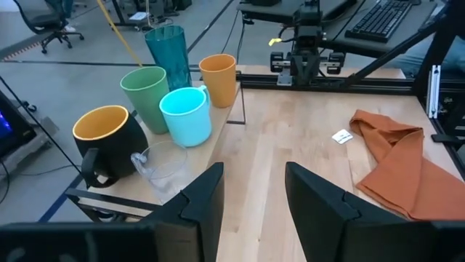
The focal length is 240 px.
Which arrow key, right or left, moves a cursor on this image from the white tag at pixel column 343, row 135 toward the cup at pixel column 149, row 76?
left

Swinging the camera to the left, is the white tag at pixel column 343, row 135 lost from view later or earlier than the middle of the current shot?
earlier

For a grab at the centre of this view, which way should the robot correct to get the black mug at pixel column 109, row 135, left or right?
left

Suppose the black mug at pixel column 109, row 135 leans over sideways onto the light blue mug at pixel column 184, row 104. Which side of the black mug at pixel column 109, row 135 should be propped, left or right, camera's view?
right

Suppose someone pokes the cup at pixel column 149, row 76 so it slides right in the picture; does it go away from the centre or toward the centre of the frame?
toward the centre

